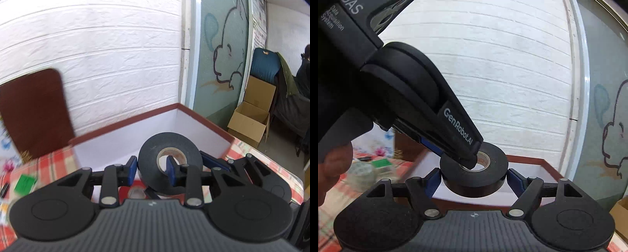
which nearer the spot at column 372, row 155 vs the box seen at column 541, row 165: The box seen at column 541, row 165
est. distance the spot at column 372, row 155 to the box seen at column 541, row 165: 56.5 cm
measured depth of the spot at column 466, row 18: 43.6 cm
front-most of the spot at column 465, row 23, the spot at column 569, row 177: The spot at column 465, row 23
